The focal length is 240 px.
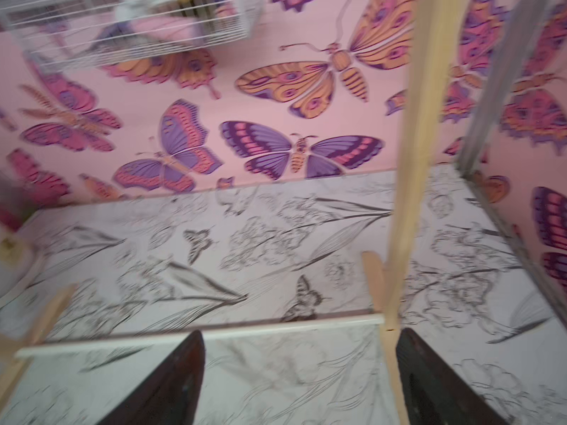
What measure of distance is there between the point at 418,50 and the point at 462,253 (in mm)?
402

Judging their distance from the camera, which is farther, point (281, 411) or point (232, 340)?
point (232, 340)

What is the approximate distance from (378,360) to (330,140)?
16.67 inches

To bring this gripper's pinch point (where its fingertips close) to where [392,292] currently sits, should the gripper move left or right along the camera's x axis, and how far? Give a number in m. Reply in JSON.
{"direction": "right", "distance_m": 0.121}

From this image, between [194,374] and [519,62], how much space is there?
0.629m

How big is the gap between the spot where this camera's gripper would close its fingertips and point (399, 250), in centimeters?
15.7

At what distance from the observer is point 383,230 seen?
465 mm

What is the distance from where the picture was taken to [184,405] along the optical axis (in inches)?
3.37

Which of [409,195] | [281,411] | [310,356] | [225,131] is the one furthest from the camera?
[225,131]

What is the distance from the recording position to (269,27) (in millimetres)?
423

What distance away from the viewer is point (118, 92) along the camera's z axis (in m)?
0.518

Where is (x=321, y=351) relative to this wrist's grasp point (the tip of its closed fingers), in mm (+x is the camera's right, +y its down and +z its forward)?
(50, 141, 256)

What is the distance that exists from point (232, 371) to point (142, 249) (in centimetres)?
33.0

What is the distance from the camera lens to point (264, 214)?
553 millimetres

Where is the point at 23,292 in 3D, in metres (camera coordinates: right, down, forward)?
(-0.529, 0.152, 0.533)

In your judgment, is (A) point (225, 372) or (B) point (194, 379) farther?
(A) point (225, 372)

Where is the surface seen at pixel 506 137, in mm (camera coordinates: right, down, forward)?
(452, -142, 448)

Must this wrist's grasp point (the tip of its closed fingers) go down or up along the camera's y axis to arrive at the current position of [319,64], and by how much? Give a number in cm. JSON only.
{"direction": "up", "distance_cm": 31.6}

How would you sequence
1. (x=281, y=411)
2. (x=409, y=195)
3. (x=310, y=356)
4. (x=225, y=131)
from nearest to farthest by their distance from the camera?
(x=409, y=195), (x=281, y=411), (x=310, y=356), (x=225, y=131)

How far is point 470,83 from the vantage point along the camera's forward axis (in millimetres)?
456

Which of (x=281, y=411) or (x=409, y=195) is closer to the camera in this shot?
(x=409, y=195)

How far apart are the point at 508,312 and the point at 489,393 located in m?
0.116

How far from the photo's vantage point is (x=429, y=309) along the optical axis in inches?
14.06

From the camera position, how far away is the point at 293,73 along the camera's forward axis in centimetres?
47.0

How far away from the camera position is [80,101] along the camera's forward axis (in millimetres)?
533

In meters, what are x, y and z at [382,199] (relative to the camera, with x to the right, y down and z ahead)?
(0.223, -0.028, 0.519)

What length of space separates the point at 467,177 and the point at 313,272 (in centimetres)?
46.2
